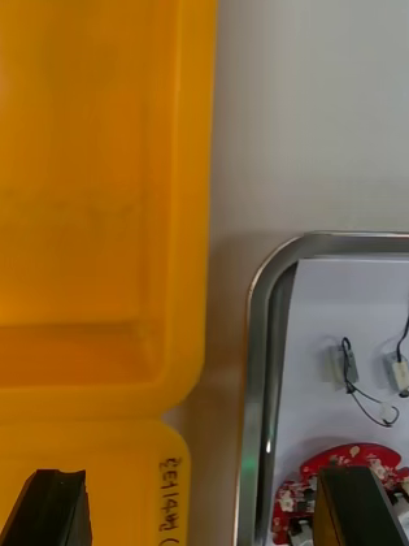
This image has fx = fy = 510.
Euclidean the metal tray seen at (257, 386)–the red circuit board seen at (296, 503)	92 mm
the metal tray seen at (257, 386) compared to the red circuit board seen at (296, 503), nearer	the metal tray
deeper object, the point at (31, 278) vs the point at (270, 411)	the point at (270, 411)
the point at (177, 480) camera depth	229 mm
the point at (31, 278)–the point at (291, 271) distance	137 mm
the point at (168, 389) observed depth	218 mm
